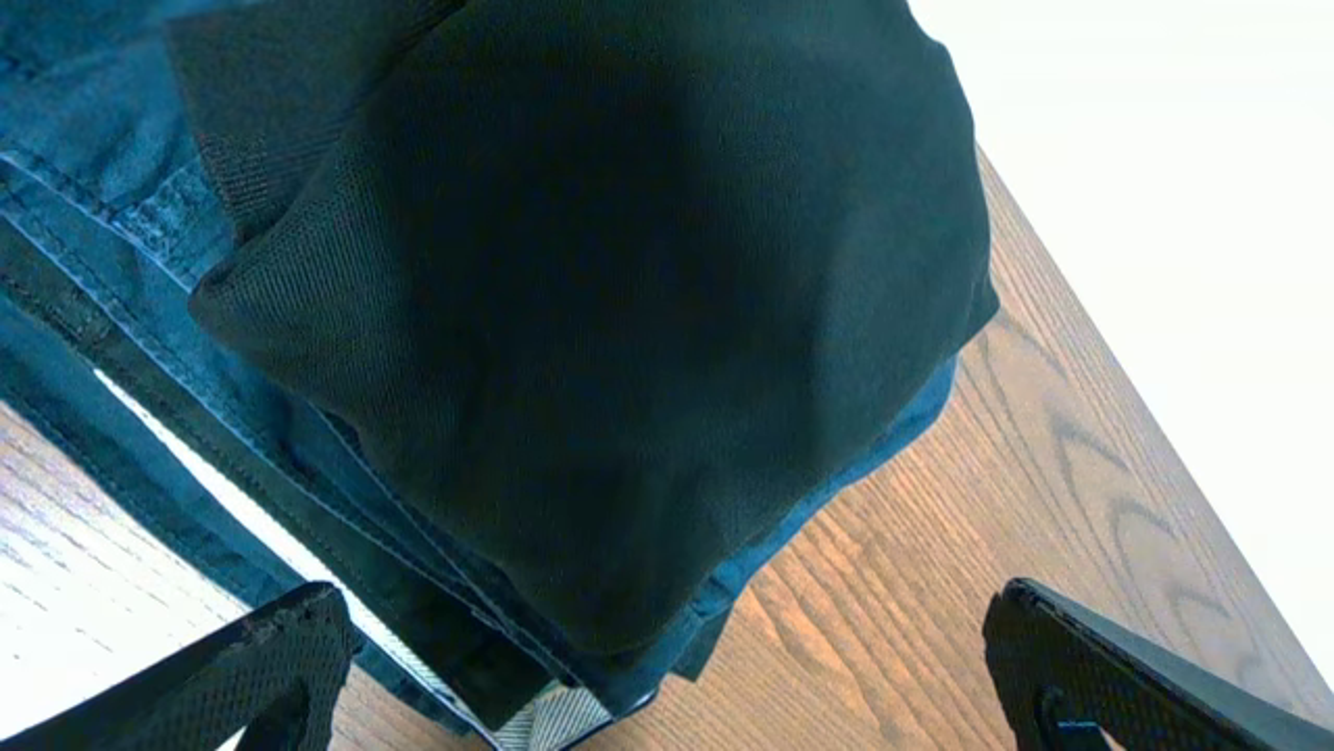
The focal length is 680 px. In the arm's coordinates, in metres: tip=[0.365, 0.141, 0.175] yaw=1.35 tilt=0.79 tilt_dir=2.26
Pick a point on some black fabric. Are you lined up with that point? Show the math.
Black fabric: pixel (605, 268)
Going straight down, the gripper lands at: (481, 551)
Error right in the image ≈ 0.018 m
Error up in the image ≈ 0.069 m
Image right, in the arm's axes = (cos(yaw), sin(yaw)) = (cos(1.35), sin(1.35)) = (0.219, 0.976)
Image up, in the arm's axes = (-sin(yaw), cos(yaw)) = (-0.976, 0.219)
Move = error right × image right + error up × image up = 0.018 × (0.219, 0.976) + 0.069 × (-0.976, 0.219) = (-0.063, 0.033) m
Target = tip + move = (0.365, 0.141) + (-0.063, 0.033) = (0.302, 0.174) m
Length of the move = √((-0.063)² + 0.033²) = 0.071 m
Lined up (within 0.02 m)? 0.071 ≥ 0.02, so no
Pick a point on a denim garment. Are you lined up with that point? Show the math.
Denim garment: pixel (109, 201)
Going straight down, the gripper lands at: (481, 551)
Error right in the image ≈ -0.081 m
Error up in the image ≈ 0.072 m
Image right, in the arm's axes = (cos(yaw), sin(yaw)) = (cos(1.35), sin(1.35)) = (0.219, 0.976)
Image up, in the arm's axes = (-sin(yaw), cos(yaw)) = (-0.976, 0.219)
Move = error right × image right + error up × image up = -0.081 × (0.219, 0.976) + 0.072 × (-0.976, 0.219) = (-0.088, -0.063) m
Target = tip + move = (0.365, 0.141) + (-0.088, -0.063) = (0.277, 0.078) m
Length of the move = √((-0.088)² + (-0.063)²) = 0.108 m
Lined up (within 0.02 m)? 0.108 ≥ 0.02, so no
